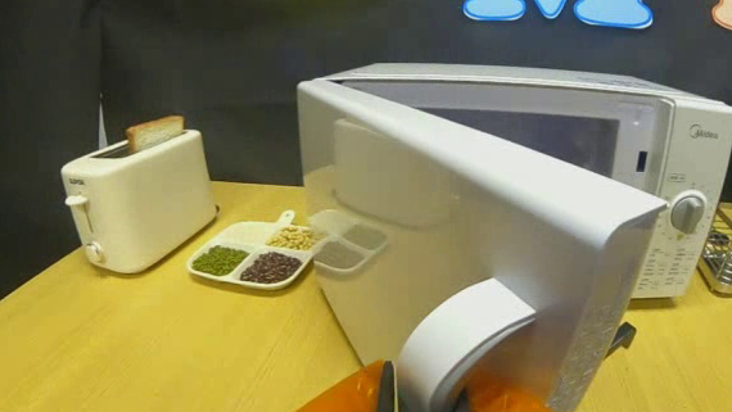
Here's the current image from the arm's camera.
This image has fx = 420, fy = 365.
Input: Work out which of the wooden table located at column 102, row 374 and the white toaster located at column 139, row 199 is closer to the camera.
[A] the wooden table [B] the white toaster
Output: A
Input: Of the white microwave located at column 678, row 144 and point column 143, row 170, which has the smaller depth?
[A] point column 143, row 170 [B] the white microwave located at column 678, row 144
Output: B
Input: is point column 731, row 321 further away than 8.7 in from cam
[A] No [B] Yes
Output: B
Input: Which is further off, point column 608, row 113 or point column 502, row 389?
[A] point column 502, row 389 [B] point column 608, row 113
Output: B
Input: Tell me if point column 430, row 336 is nearer to the camera than 10 in.
[A] Yes [B] No
Output: A
Input: What depth does the camera see point column 534, row 324 at?
[A] 4.3 in [B] 2.0 in
Output: A
